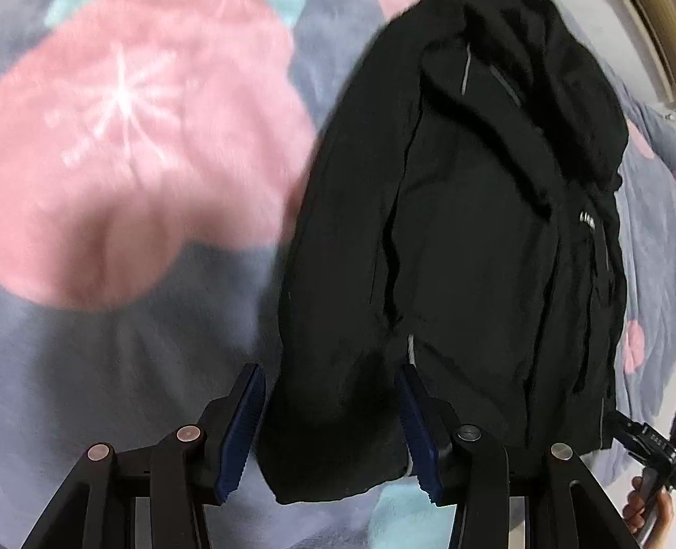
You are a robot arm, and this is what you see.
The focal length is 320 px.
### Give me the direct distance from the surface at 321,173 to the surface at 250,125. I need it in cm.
4.5 centimeters

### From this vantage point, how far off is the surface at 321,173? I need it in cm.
13.9 centimeters

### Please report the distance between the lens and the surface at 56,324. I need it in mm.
100 millimeters

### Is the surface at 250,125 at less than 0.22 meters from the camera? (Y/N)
Y

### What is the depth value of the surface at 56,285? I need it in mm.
102 millimeters

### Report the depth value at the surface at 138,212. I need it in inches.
4.7 inches

